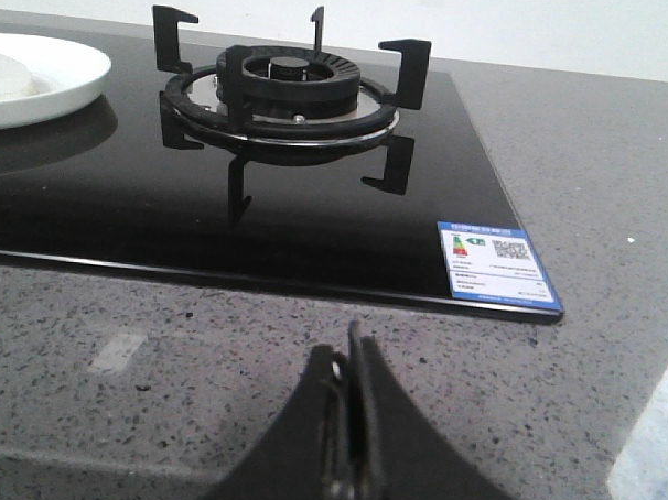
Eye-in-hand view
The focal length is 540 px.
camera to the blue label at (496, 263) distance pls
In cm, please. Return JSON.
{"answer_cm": 25.7}

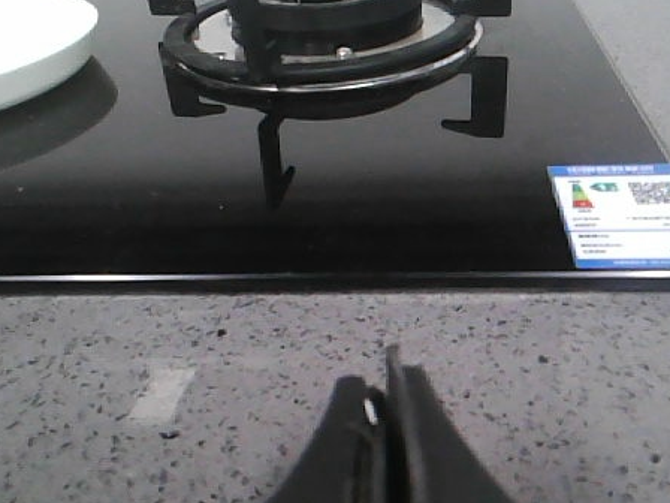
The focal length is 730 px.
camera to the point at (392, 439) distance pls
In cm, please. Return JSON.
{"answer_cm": 9.7}

